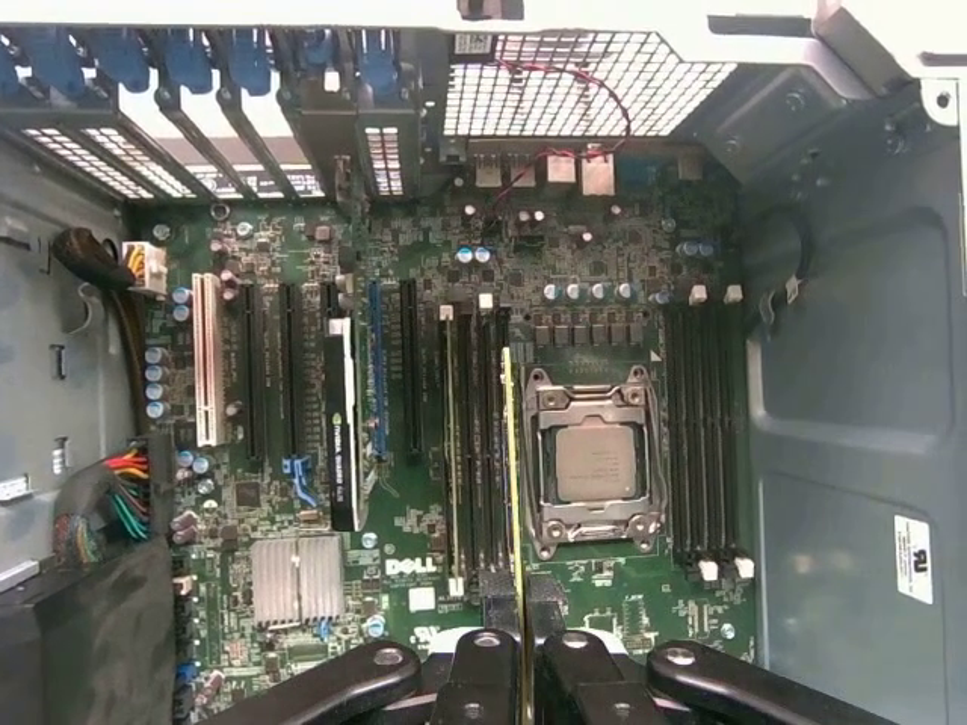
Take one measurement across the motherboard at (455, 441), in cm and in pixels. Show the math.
Actual size ≈ 30.0 cm
Opposite edges: (178, 464), (741, 419)
Size in the image = √((741 - 178)² + (464 - 419)²) = 565 px
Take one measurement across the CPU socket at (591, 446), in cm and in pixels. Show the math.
Actual size ≈ 8.3 cm
Opposite edges: (586, 386), (599, 539)
Size in the image = √((599 - 586)² + (539 - 386)²) = 154 px
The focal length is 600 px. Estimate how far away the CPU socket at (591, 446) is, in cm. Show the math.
Distance = focal length · actual size / size in the image = 600 · 8.3 / 154 = 32.3 cm
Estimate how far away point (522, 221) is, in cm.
31.5
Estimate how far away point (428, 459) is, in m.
0.318
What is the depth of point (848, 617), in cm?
26.3
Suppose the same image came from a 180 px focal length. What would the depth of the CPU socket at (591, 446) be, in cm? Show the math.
Distance = focal length · actual size / size in the image = 180 · 8.3 / 154 = 9.7 cm
